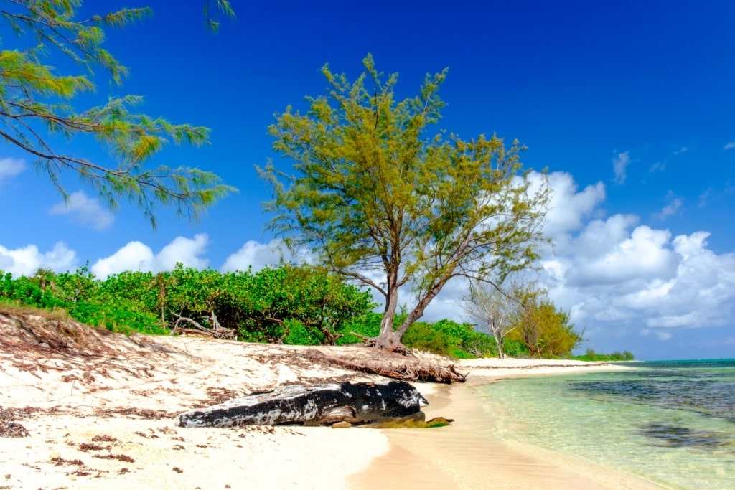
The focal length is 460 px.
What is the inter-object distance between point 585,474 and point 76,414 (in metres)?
5.32

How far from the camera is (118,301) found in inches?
553

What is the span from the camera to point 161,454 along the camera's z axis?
151 inches

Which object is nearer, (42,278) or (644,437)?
(644,437)

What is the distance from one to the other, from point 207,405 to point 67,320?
143 inches

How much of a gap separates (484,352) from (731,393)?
2439 centimetres

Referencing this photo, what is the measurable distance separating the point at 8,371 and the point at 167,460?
11.3 ft

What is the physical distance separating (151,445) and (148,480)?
35.6 inches

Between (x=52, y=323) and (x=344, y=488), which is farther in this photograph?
(x=52, y=323)

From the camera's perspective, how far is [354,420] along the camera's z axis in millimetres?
6844

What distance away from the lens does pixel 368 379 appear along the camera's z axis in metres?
12.2

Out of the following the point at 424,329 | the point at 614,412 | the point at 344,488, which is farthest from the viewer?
the point at 424,329

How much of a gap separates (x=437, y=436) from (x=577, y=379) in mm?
16885

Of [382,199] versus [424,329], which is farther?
[424,329]

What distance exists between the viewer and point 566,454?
5.76m

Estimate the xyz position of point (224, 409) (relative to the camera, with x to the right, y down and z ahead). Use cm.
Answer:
(-168, 193, 540)

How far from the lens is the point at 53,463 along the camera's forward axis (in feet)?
10.5

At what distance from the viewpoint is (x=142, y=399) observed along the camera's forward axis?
6.00 meters

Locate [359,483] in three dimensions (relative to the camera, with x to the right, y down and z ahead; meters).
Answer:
(-0.06, 2.04, 3.91)

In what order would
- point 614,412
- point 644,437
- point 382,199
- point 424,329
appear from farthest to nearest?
point 424,329
point 382,199
point 614,412
point 644,437

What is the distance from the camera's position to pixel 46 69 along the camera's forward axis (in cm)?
699

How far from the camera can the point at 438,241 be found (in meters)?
19.0

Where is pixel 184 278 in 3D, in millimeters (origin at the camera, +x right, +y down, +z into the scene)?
(-7200, 1324, 18016)
